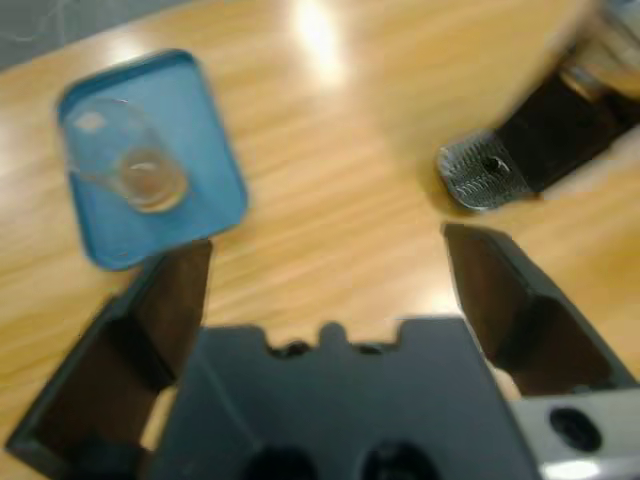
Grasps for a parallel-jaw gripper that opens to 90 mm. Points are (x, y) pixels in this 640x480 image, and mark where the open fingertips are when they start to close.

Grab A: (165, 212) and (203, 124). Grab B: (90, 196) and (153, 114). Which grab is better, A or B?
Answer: B

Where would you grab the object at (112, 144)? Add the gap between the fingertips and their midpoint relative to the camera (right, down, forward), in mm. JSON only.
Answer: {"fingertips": [[81, 191], [159, 117]], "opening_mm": 90, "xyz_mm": [-176, -91, 253]}

